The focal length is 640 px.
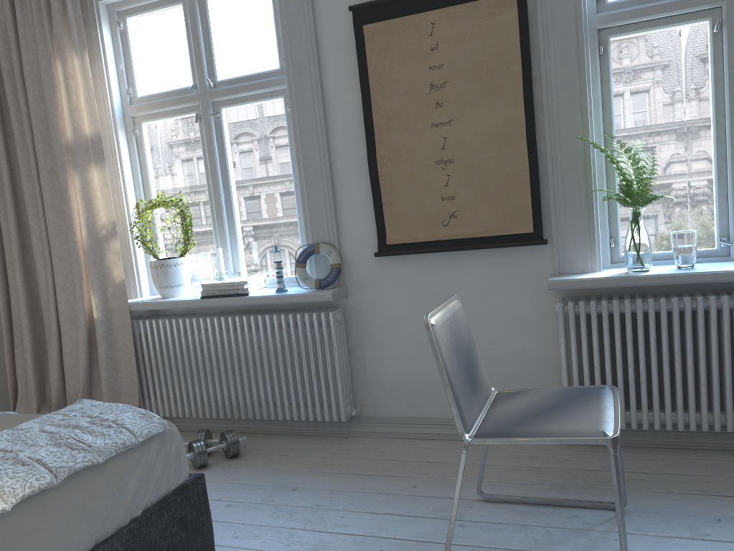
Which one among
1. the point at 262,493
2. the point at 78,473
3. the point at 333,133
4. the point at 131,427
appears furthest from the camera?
the point at 333,133

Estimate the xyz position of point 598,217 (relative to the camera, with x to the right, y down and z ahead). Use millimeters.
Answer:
(969, -245, 2673)

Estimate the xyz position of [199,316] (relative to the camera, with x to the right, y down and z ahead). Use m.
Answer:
(-0.87, 0.22, 3.32)

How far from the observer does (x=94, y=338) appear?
3.44 m

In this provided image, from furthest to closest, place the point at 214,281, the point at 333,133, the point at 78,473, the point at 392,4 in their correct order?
the point at 214,281 → the point at 333,133 → the point at 392,4 → the point at 78,473

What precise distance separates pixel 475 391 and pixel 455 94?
1.37 meters

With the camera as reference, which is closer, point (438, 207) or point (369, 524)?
point (369, 524)

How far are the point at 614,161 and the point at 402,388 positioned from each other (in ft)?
4.62

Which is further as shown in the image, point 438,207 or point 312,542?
point 438,207

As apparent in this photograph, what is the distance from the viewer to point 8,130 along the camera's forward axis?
3.48 metres

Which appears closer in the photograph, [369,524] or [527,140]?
[369,524]

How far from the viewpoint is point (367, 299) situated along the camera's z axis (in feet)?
10.1

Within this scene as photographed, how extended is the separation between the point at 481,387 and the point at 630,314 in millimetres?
838

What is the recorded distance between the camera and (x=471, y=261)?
2.88 meters

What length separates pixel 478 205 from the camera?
280 cm

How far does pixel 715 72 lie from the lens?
99.8 inches

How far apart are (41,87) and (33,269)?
38.7 inches

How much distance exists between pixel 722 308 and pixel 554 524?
1066 mm

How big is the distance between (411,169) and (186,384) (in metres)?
1.66

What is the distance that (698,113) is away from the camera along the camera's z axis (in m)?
2.60

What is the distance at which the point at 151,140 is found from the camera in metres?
3.55

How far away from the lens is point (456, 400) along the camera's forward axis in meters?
1.84

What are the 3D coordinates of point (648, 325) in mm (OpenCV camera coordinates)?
(1164, 206, 2628)
